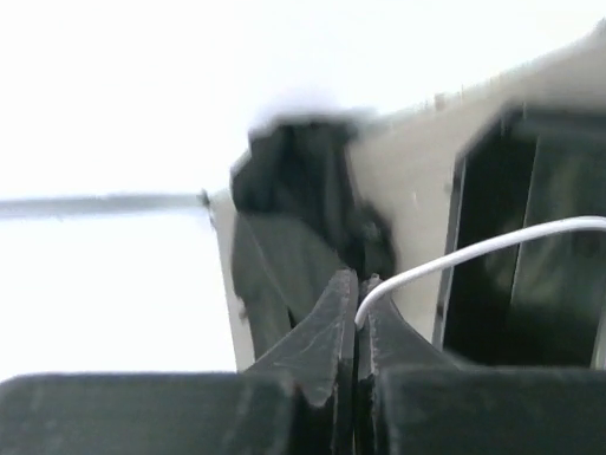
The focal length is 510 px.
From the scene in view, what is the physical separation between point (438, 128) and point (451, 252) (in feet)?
0.48

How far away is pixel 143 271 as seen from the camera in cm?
83.3

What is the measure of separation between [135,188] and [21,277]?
18.9 centimetres

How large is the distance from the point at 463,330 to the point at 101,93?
337 mm

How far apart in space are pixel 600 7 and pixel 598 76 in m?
0.04

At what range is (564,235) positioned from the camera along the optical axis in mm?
340

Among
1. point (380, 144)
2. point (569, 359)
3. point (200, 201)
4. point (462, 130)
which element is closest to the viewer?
point (569, 359)

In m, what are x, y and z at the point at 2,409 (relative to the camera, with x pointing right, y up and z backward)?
(-0.020, -0.012, -0.036)

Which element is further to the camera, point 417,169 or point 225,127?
point 225,127

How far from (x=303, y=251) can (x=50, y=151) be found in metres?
0.30

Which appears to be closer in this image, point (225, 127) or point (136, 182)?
point (225, 127)

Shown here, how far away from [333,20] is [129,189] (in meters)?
0.55

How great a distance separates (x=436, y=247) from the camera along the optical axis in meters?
0.44

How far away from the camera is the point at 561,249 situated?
34.2 centimetres

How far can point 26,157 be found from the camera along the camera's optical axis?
0.58 m

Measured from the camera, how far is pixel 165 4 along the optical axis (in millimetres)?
306

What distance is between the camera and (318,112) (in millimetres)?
524

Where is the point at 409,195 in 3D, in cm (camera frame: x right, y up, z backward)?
(10.0, 3.0, -46.6)

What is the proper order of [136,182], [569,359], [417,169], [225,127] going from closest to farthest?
[569,359]
[417,169]
[225,127]
[136,182]

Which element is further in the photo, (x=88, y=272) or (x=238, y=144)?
(x=88, y=272)

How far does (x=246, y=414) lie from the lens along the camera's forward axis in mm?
34

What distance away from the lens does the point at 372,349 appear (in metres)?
0.09

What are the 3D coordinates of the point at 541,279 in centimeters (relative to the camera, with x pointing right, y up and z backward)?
(17.6, -3.8, -35.7)
